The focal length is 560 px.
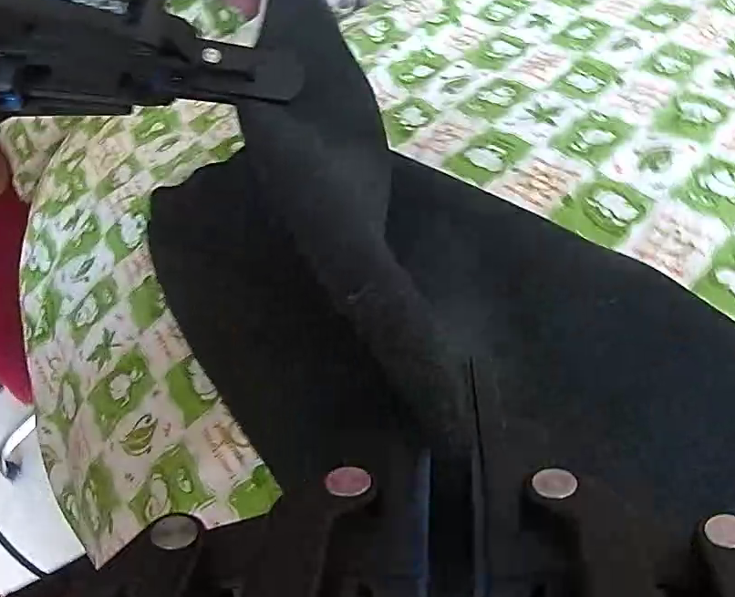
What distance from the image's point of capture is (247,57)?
0.189 metres

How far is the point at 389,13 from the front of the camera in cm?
44.7

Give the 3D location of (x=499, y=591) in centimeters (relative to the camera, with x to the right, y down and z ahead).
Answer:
(1.7, 4.2, 7.1)

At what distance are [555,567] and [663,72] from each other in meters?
0.339

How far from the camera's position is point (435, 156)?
327 millimetres

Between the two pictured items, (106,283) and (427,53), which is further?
(427,53)

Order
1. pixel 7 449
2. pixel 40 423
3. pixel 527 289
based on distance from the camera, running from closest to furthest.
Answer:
pixel 527 289, pixel 40 423, pixel 7 449

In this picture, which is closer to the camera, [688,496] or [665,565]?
[665,565]

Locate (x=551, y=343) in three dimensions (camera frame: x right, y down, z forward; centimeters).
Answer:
(6.0, 1.6, 17.7)

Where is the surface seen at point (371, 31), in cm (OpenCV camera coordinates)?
(-0.1, -22.3, 43.5)

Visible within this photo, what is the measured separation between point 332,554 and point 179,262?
230 millimetres

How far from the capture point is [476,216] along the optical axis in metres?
0.226

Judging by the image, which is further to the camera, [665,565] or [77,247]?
[77,247]

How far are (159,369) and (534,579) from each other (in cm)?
24.0

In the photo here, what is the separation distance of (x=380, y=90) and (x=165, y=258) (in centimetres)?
20.8

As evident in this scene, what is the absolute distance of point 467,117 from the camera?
0.342 m

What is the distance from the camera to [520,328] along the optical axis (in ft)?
0.603

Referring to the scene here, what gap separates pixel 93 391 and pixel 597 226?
0.280m

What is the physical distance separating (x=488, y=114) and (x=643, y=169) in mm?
113

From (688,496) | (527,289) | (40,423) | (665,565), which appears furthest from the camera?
(40,423)

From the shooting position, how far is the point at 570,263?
0.198 m

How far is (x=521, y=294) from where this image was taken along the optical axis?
194 millimetres

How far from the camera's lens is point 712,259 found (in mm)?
215
